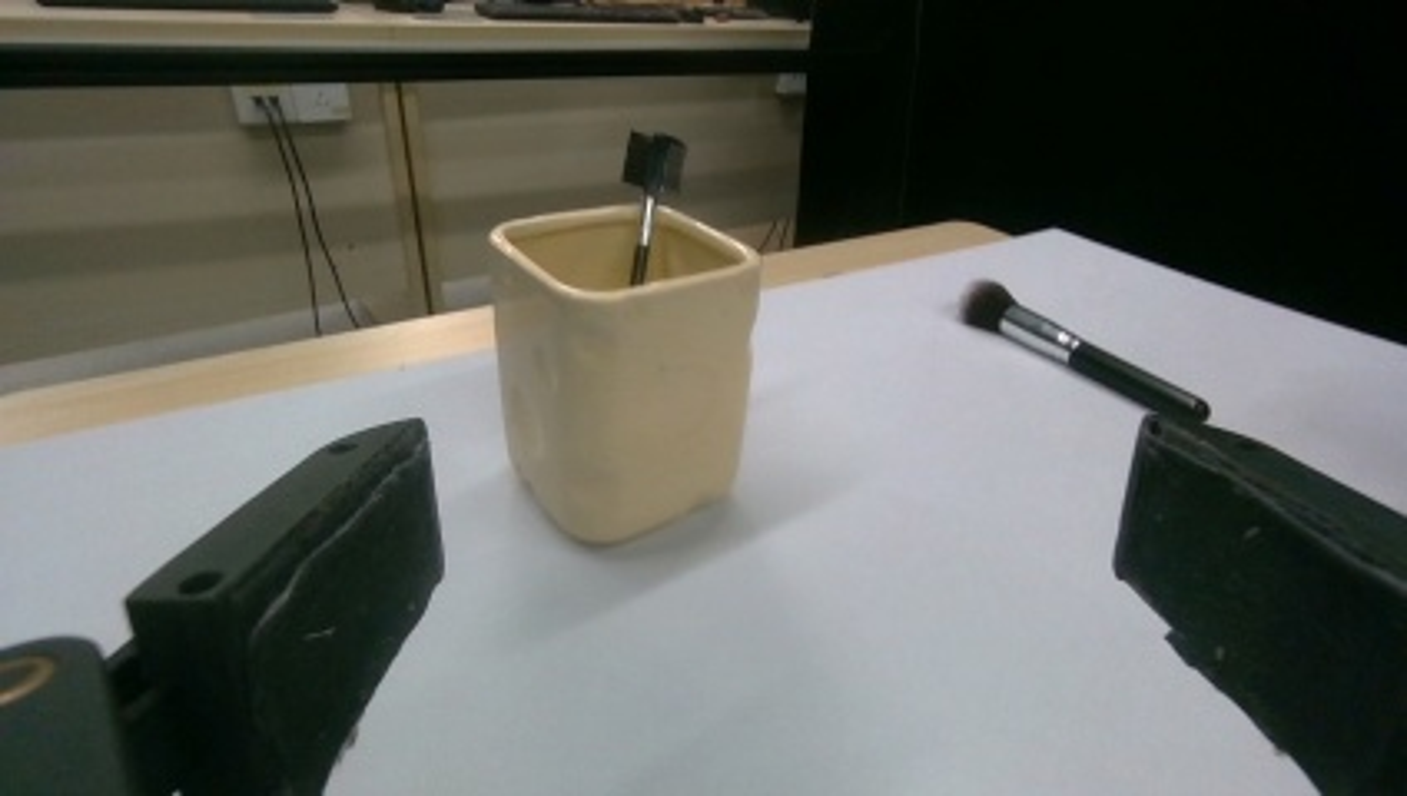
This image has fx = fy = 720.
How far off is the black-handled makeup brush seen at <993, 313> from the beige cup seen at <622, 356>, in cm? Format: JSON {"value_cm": 32.3}
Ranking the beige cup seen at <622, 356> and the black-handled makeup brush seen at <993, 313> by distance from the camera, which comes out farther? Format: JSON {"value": "black-handled makeup brush"}
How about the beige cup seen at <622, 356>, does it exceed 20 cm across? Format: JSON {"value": false}
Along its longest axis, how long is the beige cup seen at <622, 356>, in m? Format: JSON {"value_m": 0.135}
